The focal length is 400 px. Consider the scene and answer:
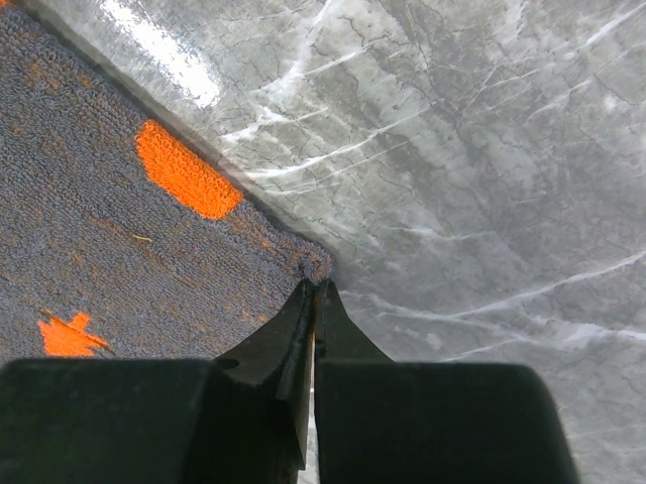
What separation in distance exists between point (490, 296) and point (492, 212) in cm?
3.5

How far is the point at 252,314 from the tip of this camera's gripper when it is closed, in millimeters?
27

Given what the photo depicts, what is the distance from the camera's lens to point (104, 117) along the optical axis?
12.3 cm

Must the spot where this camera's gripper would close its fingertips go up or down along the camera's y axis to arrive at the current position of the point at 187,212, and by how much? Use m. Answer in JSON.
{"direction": "up", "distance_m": 0.028}

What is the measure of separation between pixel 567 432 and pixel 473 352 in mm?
67

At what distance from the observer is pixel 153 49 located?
0.116 metres

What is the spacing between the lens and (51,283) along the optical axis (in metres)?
0.153

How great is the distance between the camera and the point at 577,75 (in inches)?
4.28

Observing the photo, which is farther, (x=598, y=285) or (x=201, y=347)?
(x=201, y=347)

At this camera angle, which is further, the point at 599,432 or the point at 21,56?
the point at 599,432

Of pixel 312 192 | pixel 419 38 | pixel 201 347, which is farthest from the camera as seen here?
pixel 201 347

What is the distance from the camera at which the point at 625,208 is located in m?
0.126

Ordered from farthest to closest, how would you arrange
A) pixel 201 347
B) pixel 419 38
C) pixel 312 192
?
pixel 201 347 > pixel 312 192 > pixel 419 38

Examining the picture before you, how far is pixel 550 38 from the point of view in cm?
10.5

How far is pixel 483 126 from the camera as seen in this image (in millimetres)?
118

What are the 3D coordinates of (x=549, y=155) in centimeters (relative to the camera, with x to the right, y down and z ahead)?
(6.7, -2.6, 12.0)

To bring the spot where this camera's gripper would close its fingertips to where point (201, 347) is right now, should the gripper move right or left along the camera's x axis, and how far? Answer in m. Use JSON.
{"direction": "left", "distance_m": 0.048}

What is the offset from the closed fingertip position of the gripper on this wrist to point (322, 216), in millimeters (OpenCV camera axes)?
(3, -27, -12)

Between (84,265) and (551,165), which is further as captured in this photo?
(84,265)

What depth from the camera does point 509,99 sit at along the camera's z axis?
4.47 inches

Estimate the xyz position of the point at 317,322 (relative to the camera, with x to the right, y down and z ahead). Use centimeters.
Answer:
(-0.3, 2.2, 10.4)

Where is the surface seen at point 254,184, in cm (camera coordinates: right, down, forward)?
(-2.5, -1.9, 13.4)

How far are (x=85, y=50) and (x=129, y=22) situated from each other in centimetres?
1.8

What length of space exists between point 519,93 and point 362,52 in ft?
0.151

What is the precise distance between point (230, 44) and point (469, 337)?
0.438 feet

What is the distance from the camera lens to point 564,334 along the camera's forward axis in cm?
15.2

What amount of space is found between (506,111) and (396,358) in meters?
0.103
